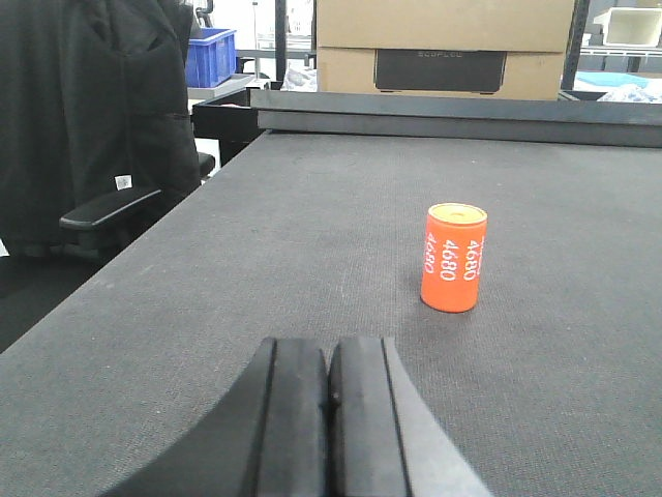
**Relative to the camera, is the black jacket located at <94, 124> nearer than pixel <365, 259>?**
no

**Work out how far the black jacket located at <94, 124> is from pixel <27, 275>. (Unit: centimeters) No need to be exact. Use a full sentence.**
Going straight from the black jacket located at <94, 124> to pixel <27, 275> covers 39cm.

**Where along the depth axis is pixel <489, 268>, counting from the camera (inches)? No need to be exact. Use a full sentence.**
Pixel <489, 268> sits 19in from the camera.

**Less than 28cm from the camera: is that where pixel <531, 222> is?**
no

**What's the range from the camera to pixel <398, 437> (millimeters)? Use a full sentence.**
Pixel <398, 437> lies at roughly 77mm from the camera.

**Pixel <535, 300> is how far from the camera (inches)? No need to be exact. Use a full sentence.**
In this image, the depth of pixel <535, 300> is roughly 17in.

